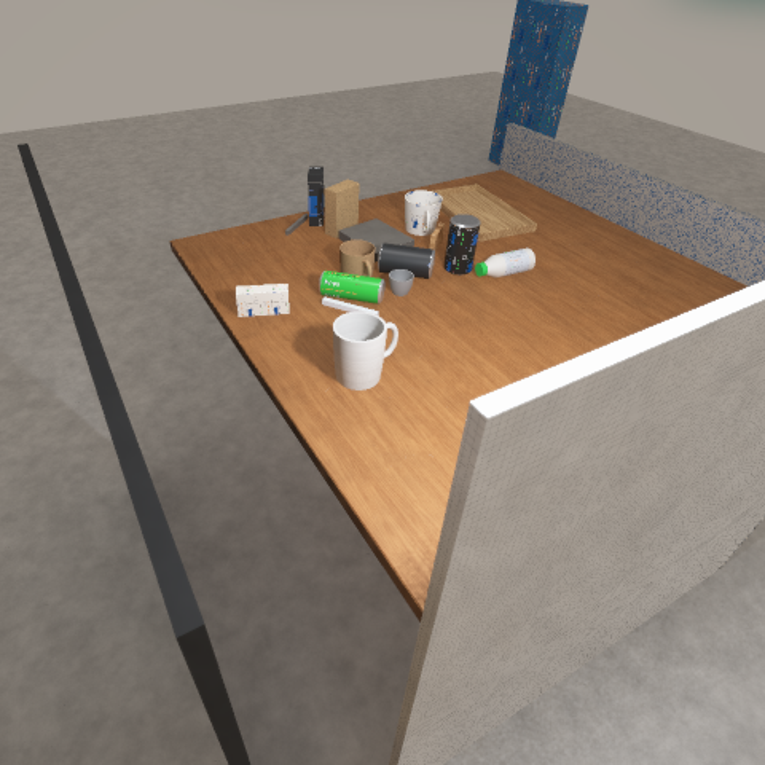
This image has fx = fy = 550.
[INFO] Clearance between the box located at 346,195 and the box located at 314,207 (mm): 35mm
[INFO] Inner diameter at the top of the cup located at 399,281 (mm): 49mm
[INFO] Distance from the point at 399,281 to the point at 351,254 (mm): 170mm
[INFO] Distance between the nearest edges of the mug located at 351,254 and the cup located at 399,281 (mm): 38mm
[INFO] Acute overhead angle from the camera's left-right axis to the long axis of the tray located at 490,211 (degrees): 65 deg
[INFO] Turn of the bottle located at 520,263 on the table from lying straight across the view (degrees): 26 deg
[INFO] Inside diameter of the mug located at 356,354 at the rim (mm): 81mm
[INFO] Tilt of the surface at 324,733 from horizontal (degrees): 0 deg
